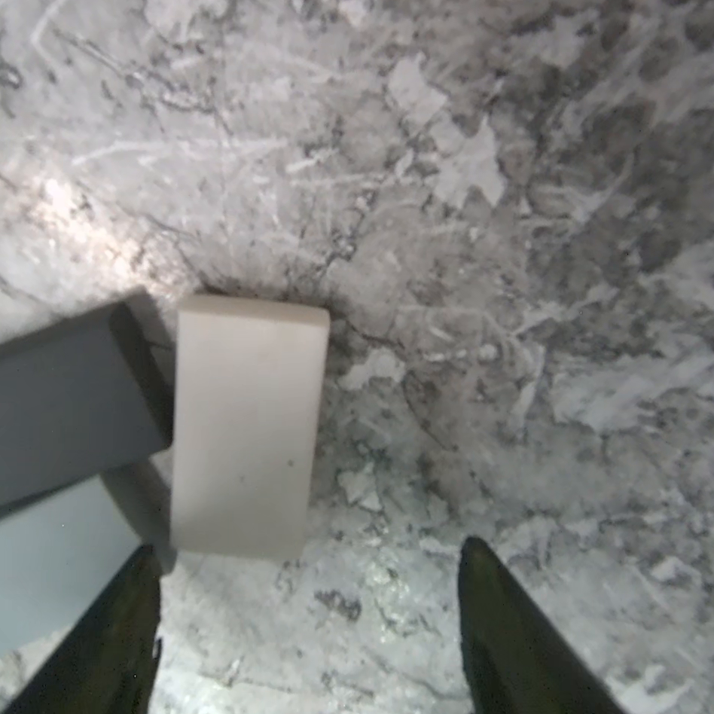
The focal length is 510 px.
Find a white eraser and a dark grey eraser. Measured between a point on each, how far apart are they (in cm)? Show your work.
White eraser: pixel (251, 347), depth ≈ 8.5 cm
Dark grey eraser: pixel (56, 407), depth ≈ 8.8 cm
Difference across the image ≈ 3.6 cm
Depth difference = 8.8 − 8.5 = 0.3 cm
Distance = √(difference across the image² + depth difference²) = √(3.6² + 0.3²) = 3.6 cm
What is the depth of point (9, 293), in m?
0.091
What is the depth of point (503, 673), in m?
0.075
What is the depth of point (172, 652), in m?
0.113
